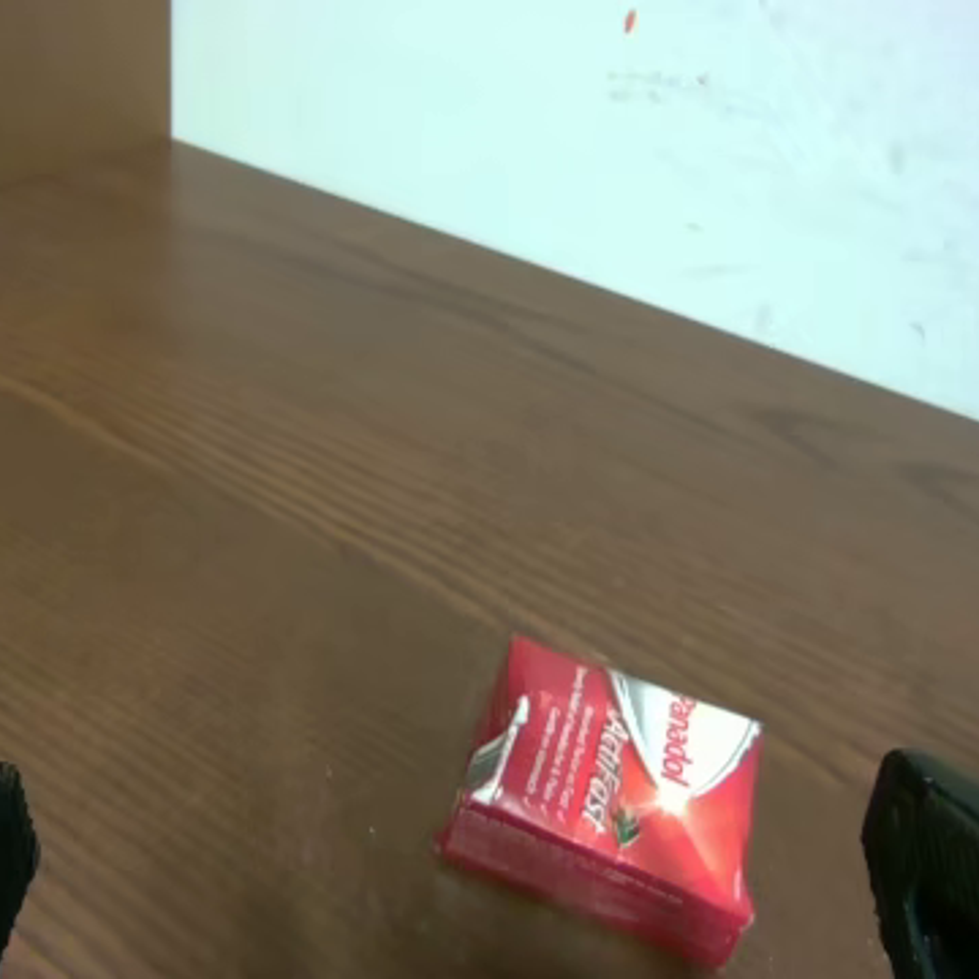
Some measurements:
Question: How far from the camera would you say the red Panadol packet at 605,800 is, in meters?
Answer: Depth: 0.248m.

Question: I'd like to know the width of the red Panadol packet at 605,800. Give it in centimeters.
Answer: Maybe 7.9cm.

